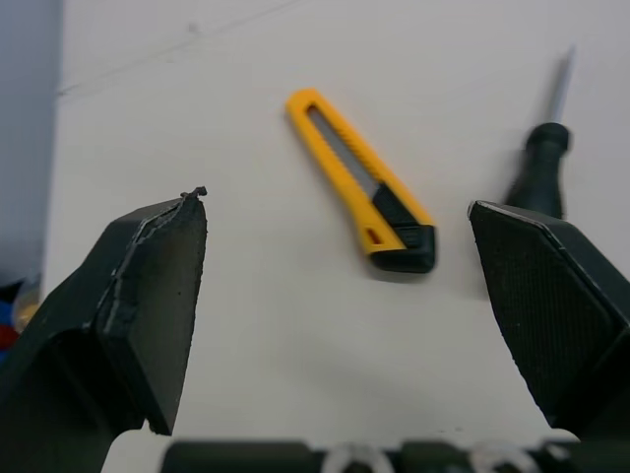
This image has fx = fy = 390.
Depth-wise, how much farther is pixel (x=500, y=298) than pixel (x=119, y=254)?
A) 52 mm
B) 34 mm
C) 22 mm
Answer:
C
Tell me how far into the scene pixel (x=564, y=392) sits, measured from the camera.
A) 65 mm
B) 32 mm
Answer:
A
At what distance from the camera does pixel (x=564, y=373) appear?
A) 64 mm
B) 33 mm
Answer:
A
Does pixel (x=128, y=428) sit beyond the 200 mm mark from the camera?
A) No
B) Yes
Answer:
A
